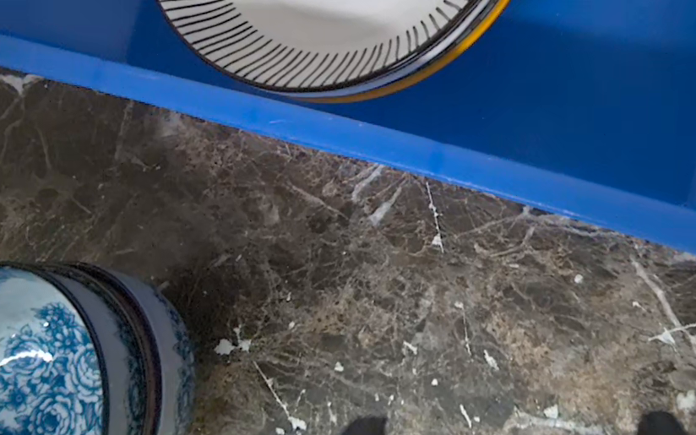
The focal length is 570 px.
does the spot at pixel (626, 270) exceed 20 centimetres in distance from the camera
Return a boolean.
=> True
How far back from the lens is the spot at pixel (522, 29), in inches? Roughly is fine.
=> 11 inches.
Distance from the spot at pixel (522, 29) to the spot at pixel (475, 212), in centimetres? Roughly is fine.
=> 9 centimetres.
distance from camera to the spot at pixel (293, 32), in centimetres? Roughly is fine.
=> 29 centimetres.
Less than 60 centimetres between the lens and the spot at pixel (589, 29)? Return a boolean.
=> True
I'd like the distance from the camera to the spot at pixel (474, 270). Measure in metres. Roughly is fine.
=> 0.29 metres.
